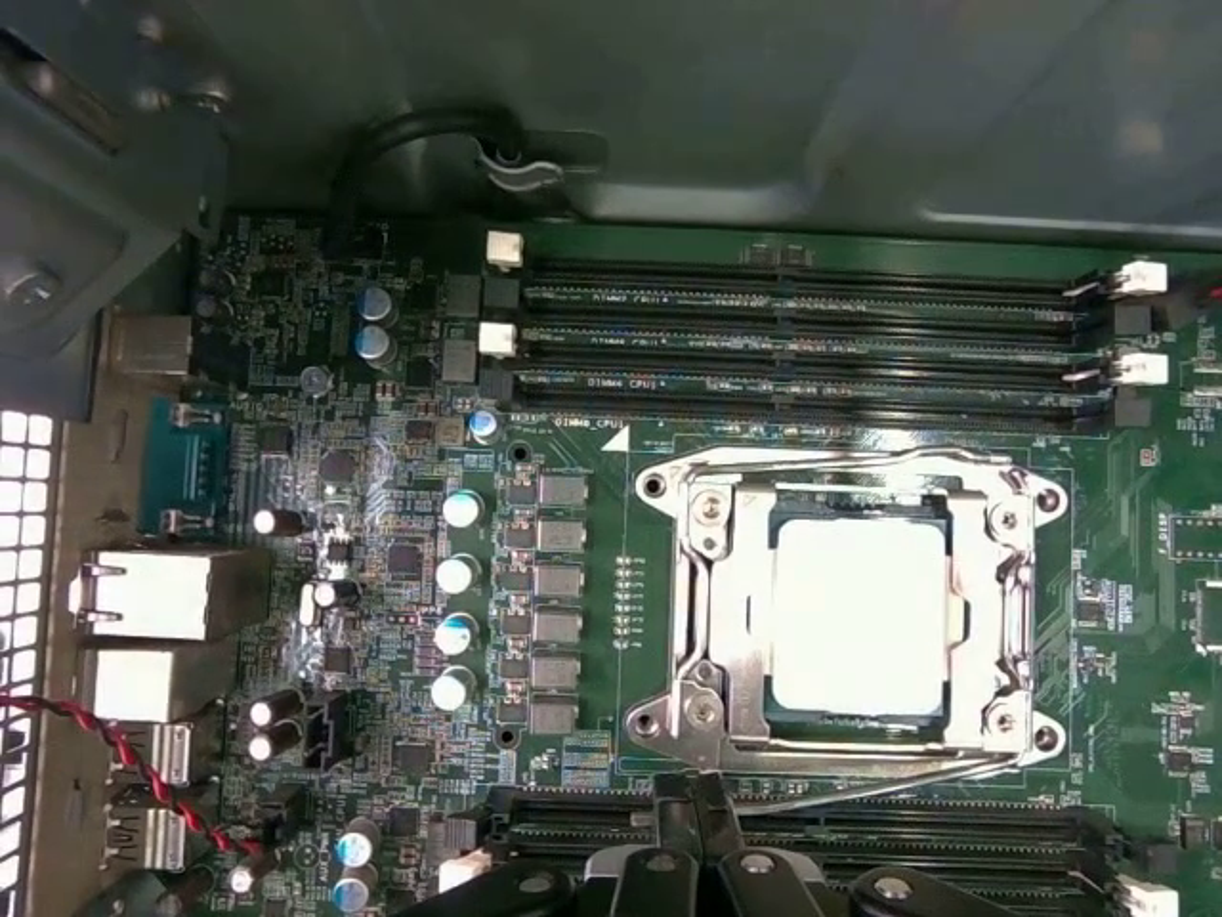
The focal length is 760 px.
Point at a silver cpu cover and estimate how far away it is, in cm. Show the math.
Pixel: (850, 597)
Opposite edges: (673, 610), (1032, 613)
Apparent size = sqrt((1032 - 673)^2 + (613 - 610)^2) = 359 px
True size ≈ 8.3 cm
Depth = focal length * true size / apparent size = 760 * 8.3 / 359 = 17.6 cm
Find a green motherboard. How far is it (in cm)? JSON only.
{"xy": [329, 434], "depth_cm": 18.0}
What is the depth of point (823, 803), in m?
0.174
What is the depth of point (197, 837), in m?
0.164
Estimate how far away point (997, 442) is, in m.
0.179
